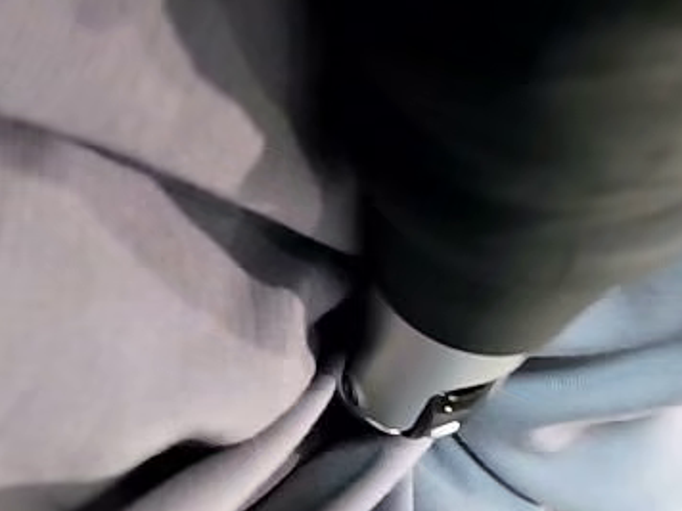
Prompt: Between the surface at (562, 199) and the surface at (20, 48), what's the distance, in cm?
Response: ~6.1 cm

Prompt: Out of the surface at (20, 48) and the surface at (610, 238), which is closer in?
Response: the surface at (20, 48)

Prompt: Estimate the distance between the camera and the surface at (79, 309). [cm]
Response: ~6.6 cm

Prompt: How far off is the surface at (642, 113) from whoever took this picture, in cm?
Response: ~6.7 cm

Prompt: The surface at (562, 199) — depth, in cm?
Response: ~7.3 cm

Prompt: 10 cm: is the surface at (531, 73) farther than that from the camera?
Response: no

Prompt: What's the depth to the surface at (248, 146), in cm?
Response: ~6.7 cm

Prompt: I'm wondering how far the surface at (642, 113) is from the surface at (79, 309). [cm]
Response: ~6.5 cm

